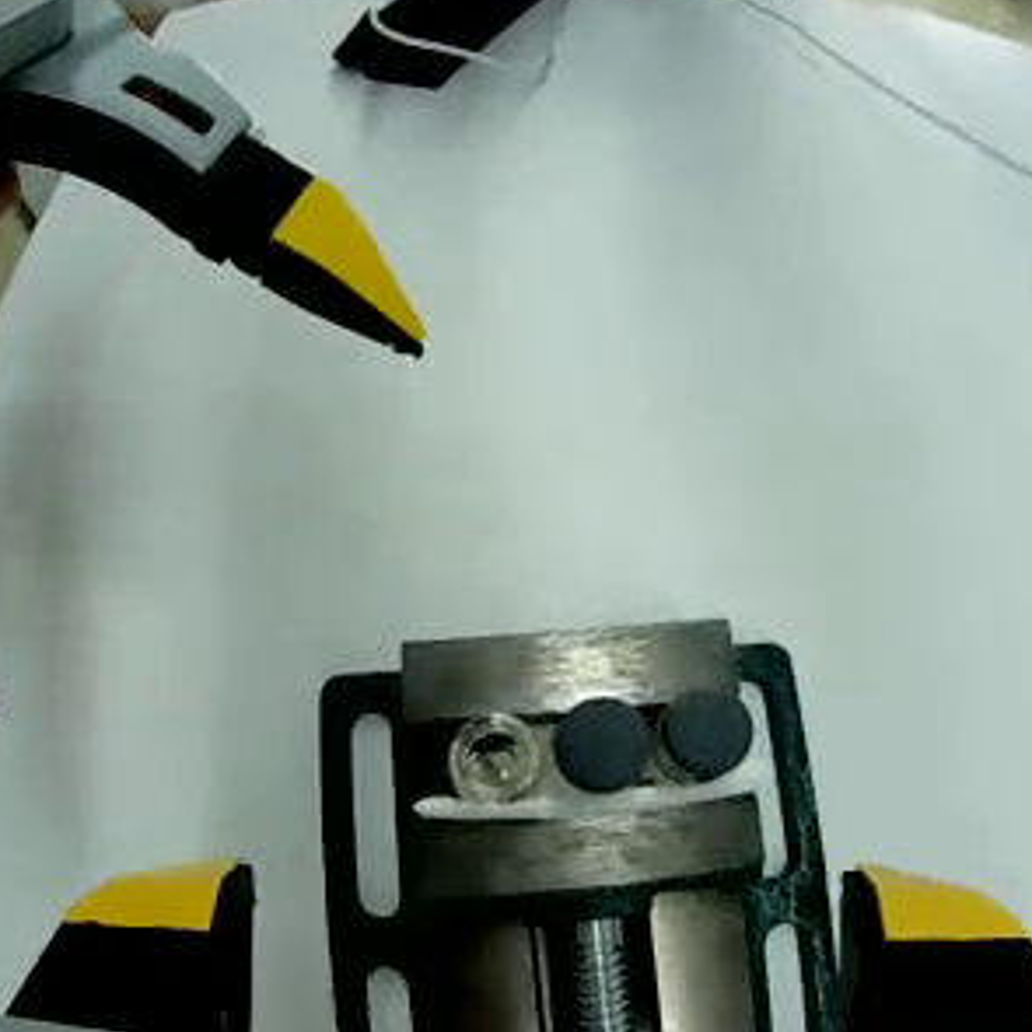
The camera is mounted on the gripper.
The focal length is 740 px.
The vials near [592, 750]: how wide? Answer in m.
About 0.018 m

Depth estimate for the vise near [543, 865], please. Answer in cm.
About 14.8 cm

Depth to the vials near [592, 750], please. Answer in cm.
About 13.9 cm

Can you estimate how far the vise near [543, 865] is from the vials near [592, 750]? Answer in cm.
About 3.2 cm

